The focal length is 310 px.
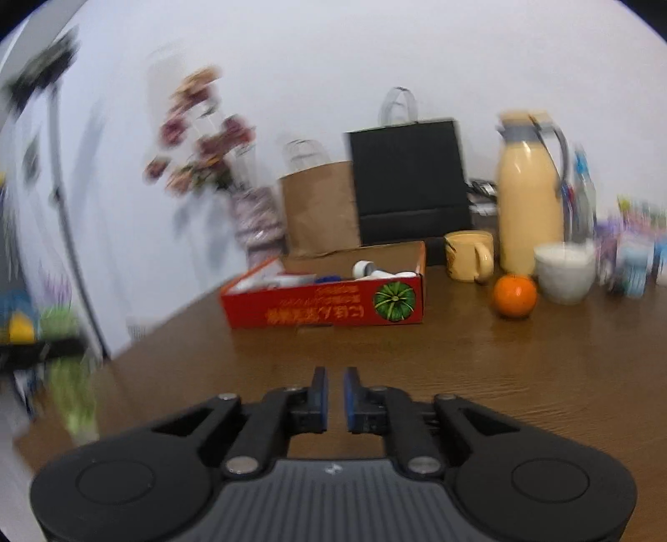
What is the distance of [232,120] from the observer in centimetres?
59.8

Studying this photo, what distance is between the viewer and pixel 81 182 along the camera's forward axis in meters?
1.039

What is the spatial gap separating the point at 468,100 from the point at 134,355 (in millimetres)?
941

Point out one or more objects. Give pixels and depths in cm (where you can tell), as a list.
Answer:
- red box [325, 304]: 45.1 cm
- green bottle [72, 395]

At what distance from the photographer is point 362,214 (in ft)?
2.275

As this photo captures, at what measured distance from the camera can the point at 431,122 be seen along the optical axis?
570 mm

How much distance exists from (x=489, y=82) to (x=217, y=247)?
95.2 centimetres

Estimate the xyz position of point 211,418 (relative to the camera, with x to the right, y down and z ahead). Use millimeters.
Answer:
(-34, 32, 75)

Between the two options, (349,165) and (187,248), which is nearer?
(349,165)

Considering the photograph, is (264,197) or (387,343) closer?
(387,343)

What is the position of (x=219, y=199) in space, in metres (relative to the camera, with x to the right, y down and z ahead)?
(-0.367, -0.320, 0.896)

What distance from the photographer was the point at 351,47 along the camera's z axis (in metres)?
0.620

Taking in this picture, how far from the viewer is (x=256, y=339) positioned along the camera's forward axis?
1.545 feet

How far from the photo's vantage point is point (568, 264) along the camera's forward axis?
35.3cm

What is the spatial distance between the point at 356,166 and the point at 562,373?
588 millimetres

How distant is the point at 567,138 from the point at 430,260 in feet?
1.738

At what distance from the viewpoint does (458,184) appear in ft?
1.974

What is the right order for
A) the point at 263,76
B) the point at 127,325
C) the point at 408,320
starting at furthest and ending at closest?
the point at 127,325, the point at 263,76, the point at 408,320
